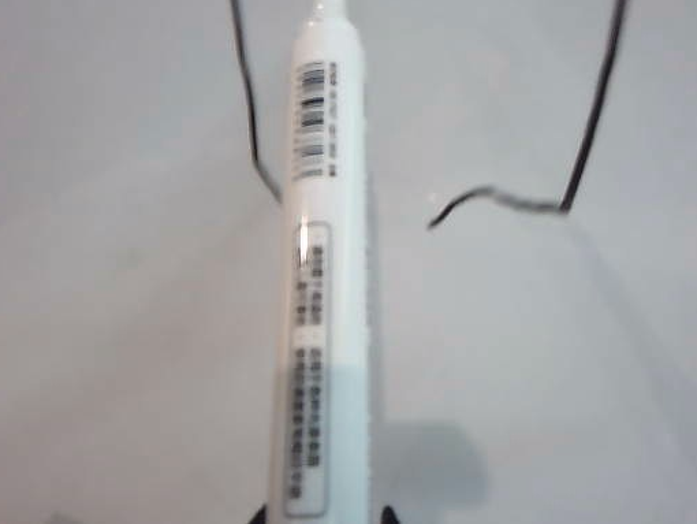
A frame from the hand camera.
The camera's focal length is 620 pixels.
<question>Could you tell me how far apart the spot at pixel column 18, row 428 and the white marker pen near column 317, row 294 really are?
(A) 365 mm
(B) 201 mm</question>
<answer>A</answer>
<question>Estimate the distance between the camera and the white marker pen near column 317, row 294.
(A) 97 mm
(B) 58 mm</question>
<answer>A</answer>
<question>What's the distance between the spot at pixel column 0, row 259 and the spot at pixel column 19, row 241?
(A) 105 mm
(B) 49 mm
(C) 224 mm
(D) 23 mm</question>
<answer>D</answer>
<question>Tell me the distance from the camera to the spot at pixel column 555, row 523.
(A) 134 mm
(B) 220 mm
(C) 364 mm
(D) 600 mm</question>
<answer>B</answer>
